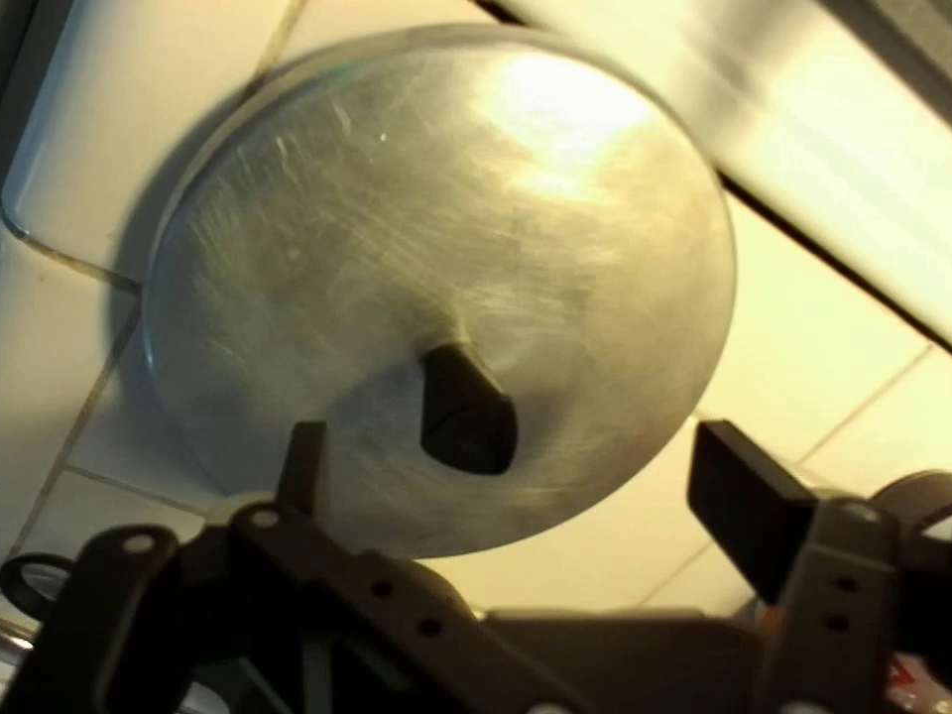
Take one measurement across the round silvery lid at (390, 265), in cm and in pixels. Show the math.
Actual size ≈ 14.7 cm
Endpoints: (187, 174), (696, 403)
Size in pixels = sqrt((696 - 187)^2 + (403 - 174)^2) = 558 px
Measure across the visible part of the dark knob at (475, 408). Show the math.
Actual size ≈ 2.1 cm
Endpoints: (422, 407), (513, 410)
Size in pixels = sqrt((513 - 422)^2 + (410 - 407)^2) = 91 px
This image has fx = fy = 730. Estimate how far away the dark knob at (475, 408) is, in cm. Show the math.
Distance from the camera = focal length * actual size / size in pixels = 730 * 2.1 / 91 = 16.8 cm
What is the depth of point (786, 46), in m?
0.18
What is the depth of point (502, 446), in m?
0.16
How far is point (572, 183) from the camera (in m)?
0.17
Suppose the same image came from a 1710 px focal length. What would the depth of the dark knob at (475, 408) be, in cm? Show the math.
Distance from the camera = focal length * actual size / size in pixels = 1710 * 2.1 / 91 = 39.5 cm
